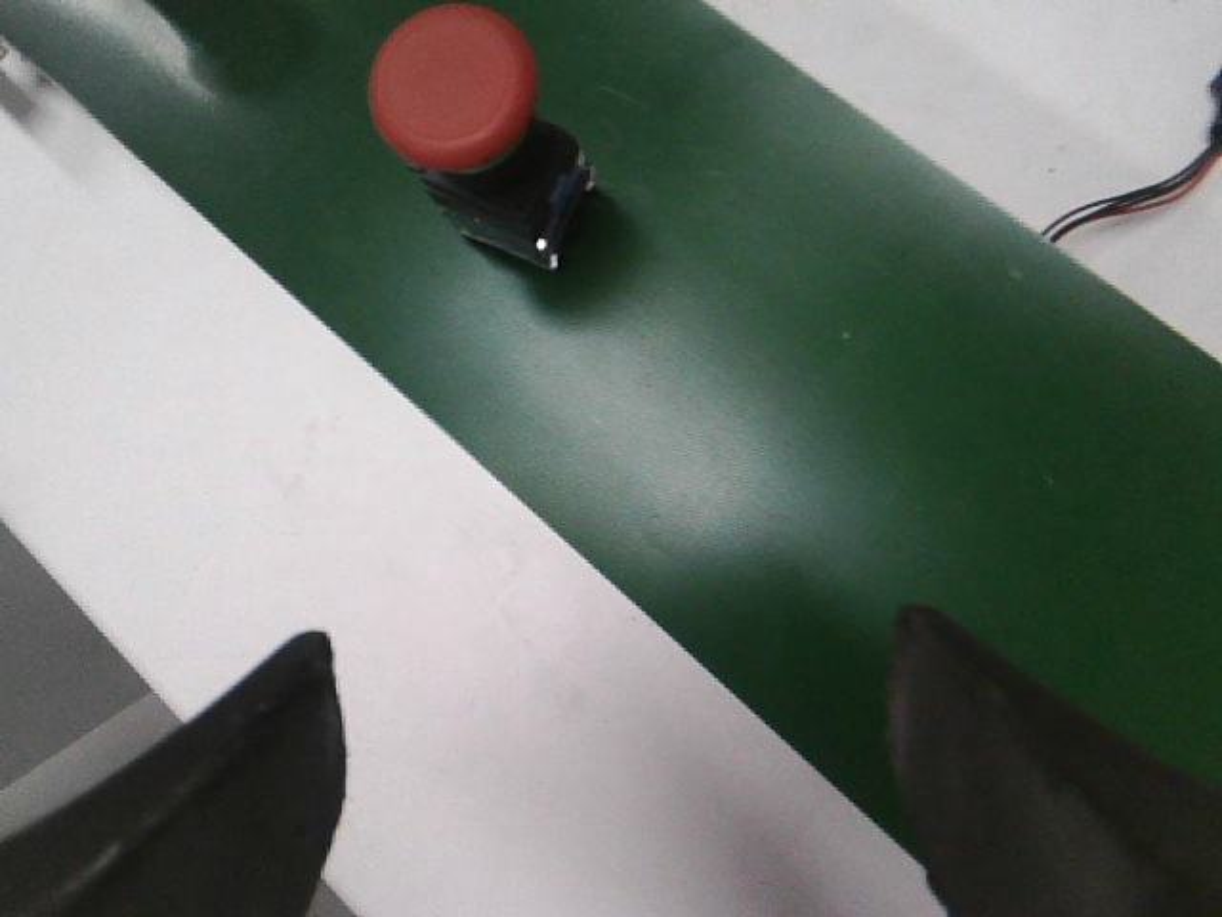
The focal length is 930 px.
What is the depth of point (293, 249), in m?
0.257
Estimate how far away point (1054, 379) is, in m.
0.232
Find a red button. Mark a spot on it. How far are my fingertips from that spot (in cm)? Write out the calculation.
Where the fingertips would meet: at (623, 693), depth ≈ 11.7 cm
Red button: at (451, 81), depth ≈ 19.1 cm
Ahead = object depth − fingertip depth = 19.1 − 11.7 = 7.4 cm
Right of the fingertips ≈ -3.4 cm
Down from the fingertips ≈ -10.4 cm
Distance = √(ahead² + right² + down²) = √(7.4² + (-3.4)² + (-10.4)²) = 13.2 cm
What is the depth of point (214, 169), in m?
0.262
